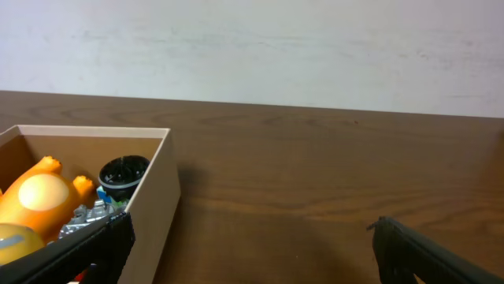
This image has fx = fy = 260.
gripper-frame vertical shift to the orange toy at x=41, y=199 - 8.1 centimeters down
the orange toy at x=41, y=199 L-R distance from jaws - 20.0 centimeters left
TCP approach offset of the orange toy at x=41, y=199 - 12.3 centimeters
